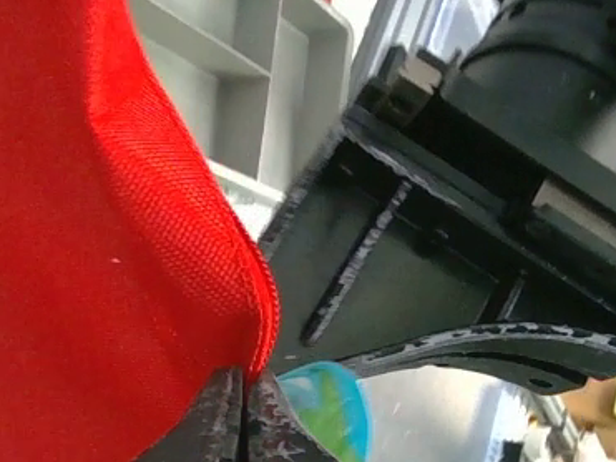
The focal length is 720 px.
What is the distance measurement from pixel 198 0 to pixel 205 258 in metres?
0.336

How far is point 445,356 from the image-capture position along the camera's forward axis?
19.7cm

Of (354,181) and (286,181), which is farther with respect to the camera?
(286,181)

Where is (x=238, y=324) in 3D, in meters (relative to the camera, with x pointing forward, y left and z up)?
(0.143, 0.014, -0.019)

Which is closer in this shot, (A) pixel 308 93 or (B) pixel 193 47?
(B) pixel 193 47

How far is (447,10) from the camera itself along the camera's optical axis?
0.739 metres

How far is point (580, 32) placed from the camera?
21.3cm

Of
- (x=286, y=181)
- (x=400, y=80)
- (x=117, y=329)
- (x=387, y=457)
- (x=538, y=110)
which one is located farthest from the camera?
(x=387, y=457)

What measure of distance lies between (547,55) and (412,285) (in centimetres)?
7.7

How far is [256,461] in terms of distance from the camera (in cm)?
9.2

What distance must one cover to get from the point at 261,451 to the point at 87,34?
0.314ft

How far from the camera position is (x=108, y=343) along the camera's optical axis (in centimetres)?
15.4

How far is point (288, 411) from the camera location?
0.115 m

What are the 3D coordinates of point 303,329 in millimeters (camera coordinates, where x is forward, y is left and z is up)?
(180, 2, -25)

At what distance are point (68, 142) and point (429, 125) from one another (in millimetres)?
90

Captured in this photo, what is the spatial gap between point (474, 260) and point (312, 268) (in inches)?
1.71

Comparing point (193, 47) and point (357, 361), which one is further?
point (193, 47)

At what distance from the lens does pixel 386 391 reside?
64.1 cm

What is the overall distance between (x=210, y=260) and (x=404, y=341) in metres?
0.062

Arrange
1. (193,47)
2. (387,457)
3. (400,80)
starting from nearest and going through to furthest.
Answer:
(400,80)
(193,47)
(387,457)

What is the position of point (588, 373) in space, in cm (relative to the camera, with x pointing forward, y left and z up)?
(19.8, -7.6, -3.9)

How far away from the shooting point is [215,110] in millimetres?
455

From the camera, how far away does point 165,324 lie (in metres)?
0.148
